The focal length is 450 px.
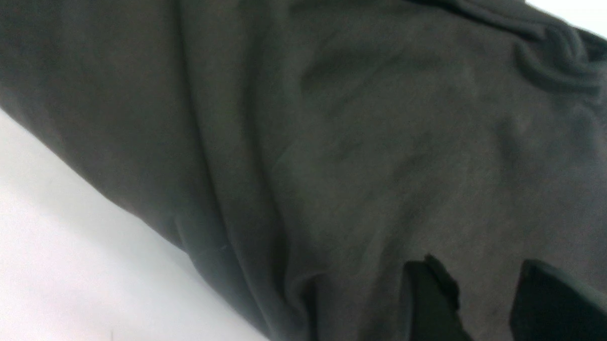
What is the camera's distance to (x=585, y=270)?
248mm

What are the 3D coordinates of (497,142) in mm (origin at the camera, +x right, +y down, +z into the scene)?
(107, -15, 254)

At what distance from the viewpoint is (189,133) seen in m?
0.227

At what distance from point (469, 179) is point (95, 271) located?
20.7 centimetres

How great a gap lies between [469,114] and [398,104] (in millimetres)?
41

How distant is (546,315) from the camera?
0.103 meters

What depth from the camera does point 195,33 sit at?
0.227 meters

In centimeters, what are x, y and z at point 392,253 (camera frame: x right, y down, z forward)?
(4.5, 4.2, 23.2)

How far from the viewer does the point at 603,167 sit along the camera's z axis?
0.253 m

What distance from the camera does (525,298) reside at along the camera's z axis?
11.2 cm

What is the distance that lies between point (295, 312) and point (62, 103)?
0.157 m

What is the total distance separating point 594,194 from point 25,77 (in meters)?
0.304

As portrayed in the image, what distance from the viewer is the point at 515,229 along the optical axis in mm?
248

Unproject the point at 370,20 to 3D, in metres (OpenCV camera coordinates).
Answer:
(0.036, -0.081, 0.247)

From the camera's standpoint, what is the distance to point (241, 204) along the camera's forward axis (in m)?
0.226

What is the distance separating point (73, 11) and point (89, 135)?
6.2 cm

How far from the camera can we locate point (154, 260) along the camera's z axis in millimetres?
244

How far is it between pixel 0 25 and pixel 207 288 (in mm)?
170
